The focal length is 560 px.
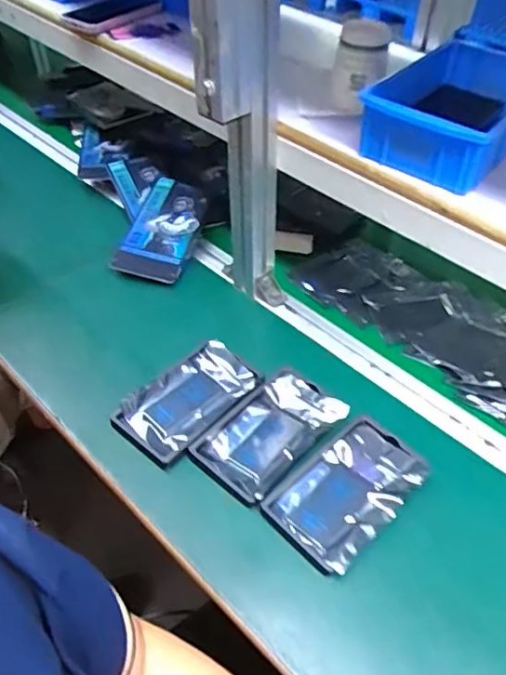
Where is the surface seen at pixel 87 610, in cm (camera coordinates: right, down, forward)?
(-9.1, 15.1, 30.8)

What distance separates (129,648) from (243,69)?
0.49 m

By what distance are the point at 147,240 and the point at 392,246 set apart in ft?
1.18

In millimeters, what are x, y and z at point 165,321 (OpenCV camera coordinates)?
(-115, -21, 741)

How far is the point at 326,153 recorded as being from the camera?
1.912 feet

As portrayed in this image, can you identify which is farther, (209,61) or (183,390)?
(183,390)

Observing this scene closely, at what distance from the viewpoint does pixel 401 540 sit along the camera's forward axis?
517 mm

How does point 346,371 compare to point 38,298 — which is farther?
point 38,298

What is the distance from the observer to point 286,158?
63.5 centimetres

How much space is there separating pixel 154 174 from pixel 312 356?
1.323 feet

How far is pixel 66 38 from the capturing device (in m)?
0.82

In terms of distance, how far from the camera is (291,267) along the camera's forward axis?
2.602 ft

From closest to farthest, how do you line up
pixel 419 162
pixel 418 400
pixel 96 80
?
pixel 419 162 → pixel 418 400 → pixel 96 80

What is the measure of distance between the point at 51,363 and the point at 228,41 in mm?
438

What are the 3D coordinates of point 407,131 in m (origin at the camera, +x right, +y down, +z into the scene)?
(0.139, -0.185, 0.507)

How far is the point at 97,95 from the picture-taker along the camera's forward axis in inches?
40.55

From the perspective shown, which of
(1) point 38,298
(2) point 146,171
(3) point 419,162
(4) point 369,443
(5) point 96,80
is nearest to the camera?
(3) point 419,162

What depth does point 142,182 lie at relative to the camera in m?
0.87

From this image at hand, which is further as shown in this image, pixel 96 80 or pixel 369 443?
pixel 96 80

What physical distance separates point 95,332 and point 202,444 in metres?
0.25

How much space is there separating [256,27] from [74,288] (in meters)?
0.42

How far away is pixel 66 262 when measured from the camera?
2.696 ft

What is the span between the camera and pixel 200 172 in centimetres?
92.6
